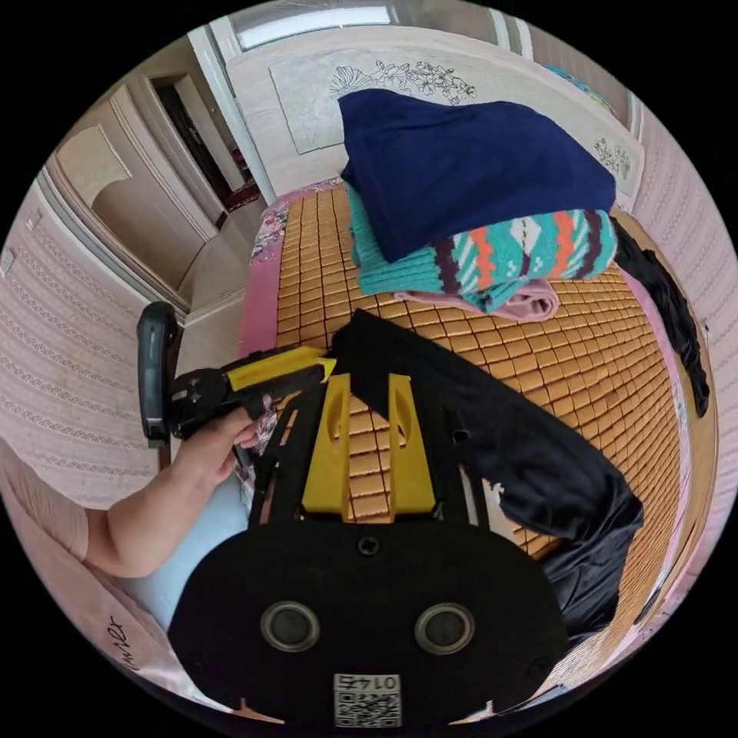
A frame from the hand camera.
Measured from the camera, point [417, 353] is 36 centimeters away.
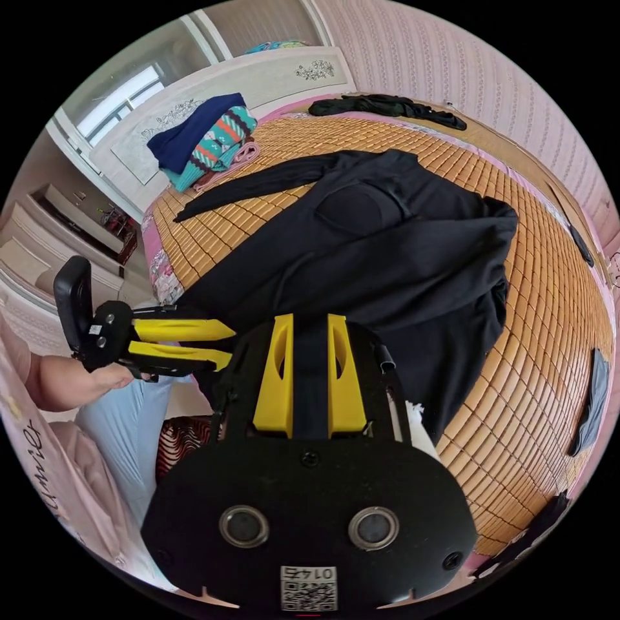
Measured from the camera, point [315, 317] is 24 centimeters away.
